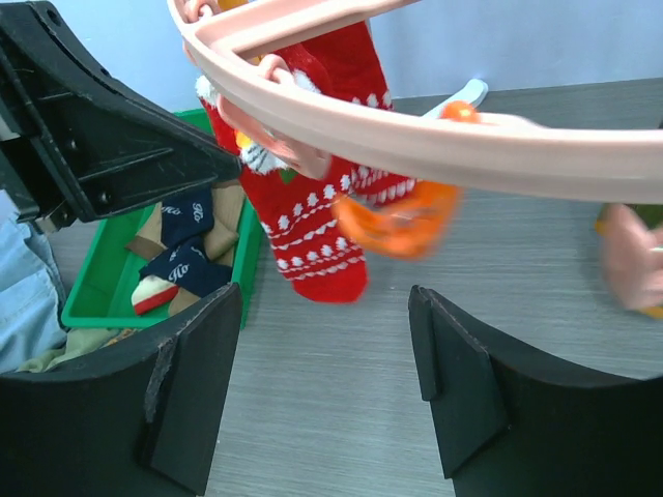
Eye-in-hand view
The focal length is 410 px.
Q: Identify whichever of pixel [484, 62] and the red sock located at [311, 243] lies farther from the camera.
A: Pixel [484, 62]
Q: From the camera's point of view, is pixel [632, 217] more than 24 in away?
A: Nope
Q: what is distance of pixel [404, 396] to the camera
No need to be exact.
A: 43 cm
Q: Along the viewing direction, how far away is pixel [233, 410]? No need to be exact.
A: 47 cm
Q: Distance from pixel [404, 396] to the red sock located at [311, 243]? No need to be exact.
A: 22 cm
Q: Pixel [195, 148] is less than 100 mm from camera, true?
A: Nope
